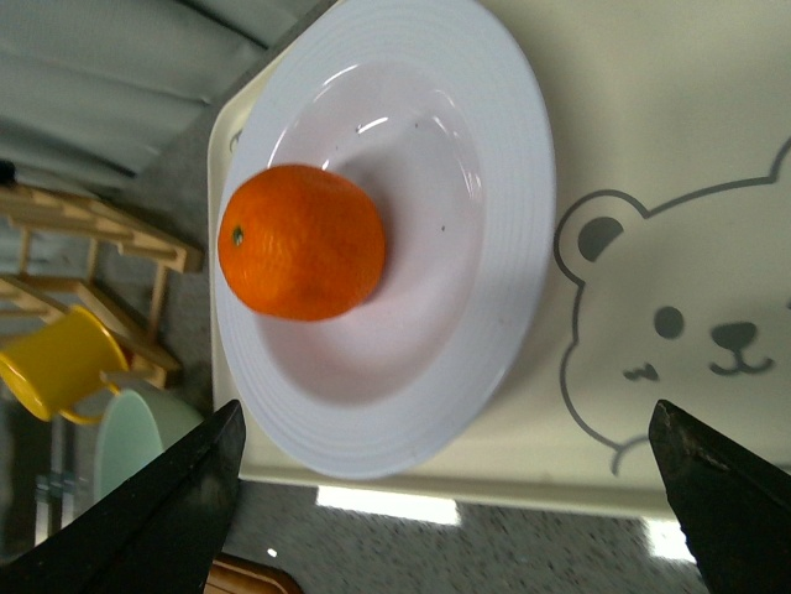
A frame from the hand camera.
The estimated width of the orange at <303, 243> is 7.2 centimetres.
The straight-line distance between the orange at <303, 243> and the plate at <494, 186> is 7.6 centimetres.
